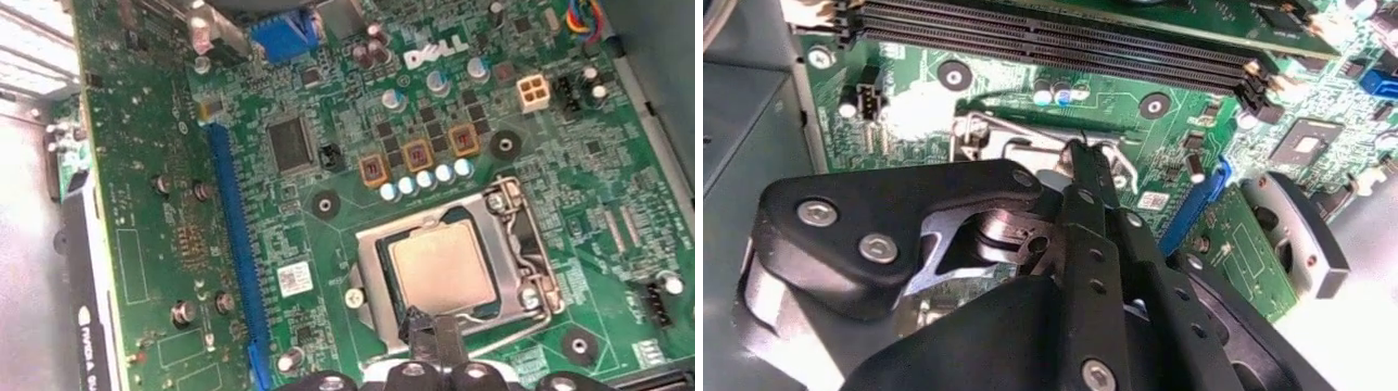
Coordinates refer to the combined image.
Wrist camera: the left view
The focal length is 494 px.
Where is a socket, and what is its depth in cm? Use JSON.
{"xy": [452, 276], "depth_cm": 18.1}
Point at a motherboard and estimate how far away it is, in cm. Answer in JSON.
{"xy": [372, 199], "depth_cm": 20.0}
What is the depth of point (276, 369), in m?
0.19
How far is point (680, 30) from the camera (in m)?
0.15
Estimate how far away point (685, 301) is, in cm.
17.0
